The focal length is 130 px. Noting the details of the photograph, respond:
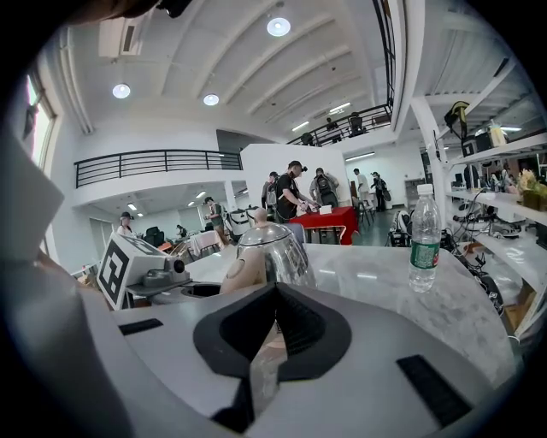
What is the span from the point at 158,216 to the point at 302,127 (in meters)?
9.063

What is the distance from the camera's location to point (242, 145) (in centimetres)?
553.4

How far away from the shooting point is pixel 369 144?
3.278 m

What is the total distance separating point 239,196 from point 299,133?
5176 millimetres

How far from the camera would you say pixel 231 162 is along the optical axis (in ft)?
16.363

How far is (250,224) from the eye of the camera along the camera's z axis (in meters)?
4.482

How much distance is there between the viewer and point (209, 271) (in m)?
0.646

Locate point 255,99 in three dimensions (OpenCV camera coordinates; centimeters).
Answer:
(-87.2, -539.7, 454.6)

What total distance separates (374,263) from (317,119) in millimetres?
8357

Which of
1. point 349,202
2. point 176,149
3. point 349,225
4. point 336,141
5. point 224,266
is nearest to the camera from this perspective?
point 224,266

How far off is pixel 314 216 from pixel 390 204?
170.06 inches

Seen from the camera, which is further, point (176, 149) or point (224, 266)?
point (176, 149)

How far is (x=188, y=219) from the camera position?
18.808 feet

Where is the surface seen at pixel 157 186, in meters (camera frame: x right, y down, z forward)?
(-3.536, -0.979, 3.027)

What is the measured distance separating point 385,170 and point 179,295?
5.763 m

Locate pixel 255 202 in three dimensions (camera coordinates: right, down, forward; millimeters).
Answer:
(-746, -633, 4696)

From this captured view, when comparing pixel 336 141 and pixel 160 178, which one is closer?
pixel 160 178

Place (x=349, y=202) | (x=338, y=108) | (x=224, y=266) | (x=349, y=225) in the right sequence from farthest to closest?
(x=338, y=108) > (x=349, y=202) > (x=349, y=225) > (x=224, y=266)

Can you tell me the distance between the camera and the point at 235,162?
5.088 m

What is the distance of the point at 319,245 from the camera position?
67.2 centimetres

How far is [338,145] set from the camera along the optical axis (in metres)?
3.855

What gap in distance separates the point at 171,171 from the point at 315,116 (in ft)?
23.942

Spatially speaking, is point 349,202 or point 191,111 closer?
point 349,202
